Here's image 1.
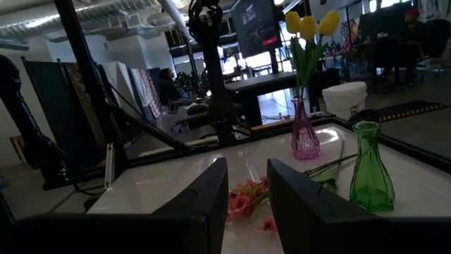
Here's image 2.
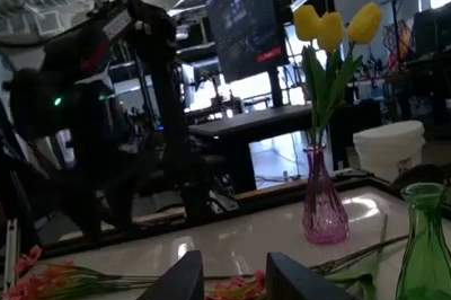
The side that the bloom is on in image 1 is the right.
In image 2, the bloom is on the right.
